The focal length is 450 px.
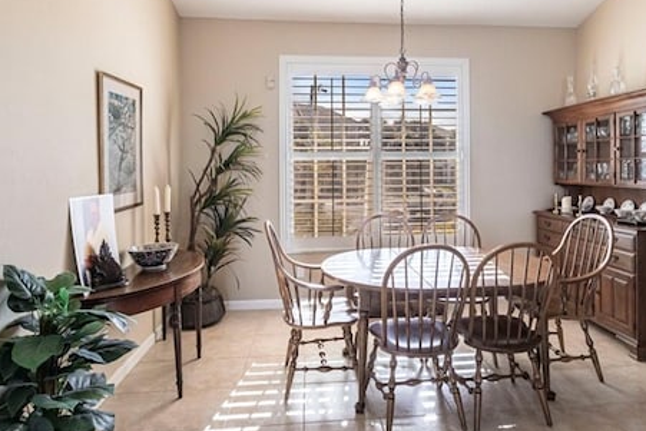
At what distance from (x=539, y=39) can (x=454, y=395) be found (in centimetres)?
365

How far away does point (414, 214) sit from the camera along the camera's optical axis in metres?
4.39

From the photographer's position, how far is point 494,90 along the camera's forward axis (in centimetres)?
433

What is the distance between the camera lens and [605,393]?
262 cm

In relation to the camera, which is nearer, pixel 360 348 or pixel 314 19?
pixel 360 348

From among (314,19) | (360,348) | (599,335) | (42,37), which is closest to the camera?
(42,37)

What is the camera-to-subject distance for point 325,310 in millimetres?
2693

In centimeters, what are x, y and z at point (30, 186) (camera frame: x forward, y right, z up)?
(199, -125, 13)

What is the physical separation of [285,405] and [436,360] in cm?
88

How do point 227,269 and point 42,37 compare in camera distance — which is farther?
point 227,269

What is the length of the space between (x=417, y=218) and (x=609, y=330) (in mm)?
1811

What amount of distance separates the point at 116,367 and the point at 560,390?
8.90ft

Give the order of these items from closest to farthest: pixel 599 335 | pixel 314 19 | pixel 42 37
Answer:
pixel 42 37 < pixel 599 335 < pixel 314 19

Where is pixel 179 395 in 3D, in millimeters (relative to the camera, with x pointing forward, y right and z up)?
(2748, -834, -1053)

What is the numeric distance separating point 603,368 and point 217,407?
2.47 meters

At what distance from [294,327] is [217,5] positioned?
2.95 m

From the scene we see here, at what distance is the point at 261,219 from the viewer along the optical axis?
171 inches

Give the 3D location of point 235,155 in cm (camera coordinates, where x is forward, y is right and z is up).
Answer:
(381, -73, 51)

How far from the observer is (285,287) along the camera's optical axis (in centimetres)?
266

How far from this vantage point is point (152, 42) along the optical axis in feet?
11.4

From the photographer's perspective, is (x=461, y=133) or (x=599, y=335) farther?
(x=461, y=133)

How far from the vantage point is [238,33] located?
4.19m

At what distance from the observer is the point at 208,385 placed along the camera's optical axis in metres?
2.89
